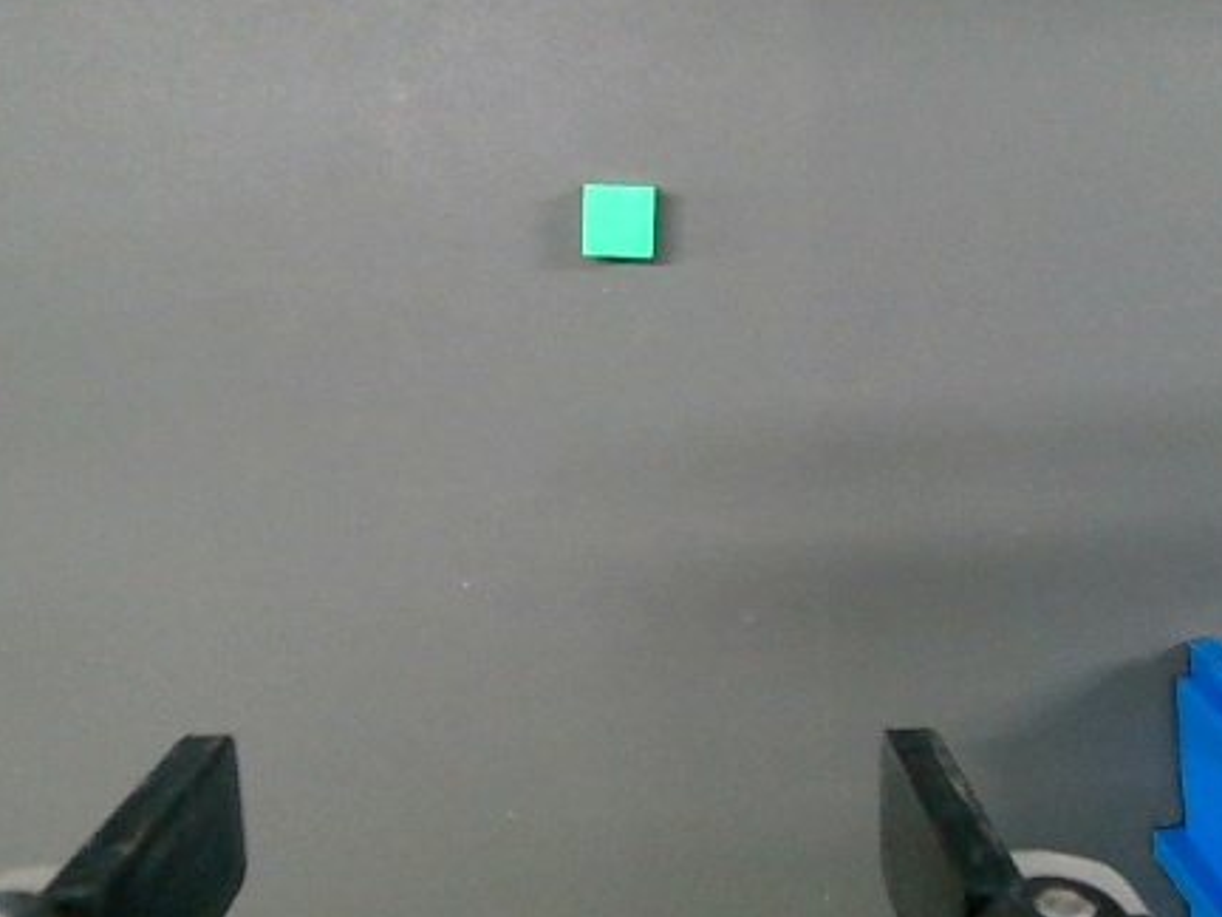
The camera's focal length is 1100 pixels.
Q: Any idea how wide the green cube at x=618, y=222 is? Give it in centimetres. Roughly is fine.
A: Somewhere near 4 centimetres.
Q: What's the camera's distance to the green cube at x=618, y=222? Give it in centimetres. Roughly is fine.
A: 55 centimetres from the camera.
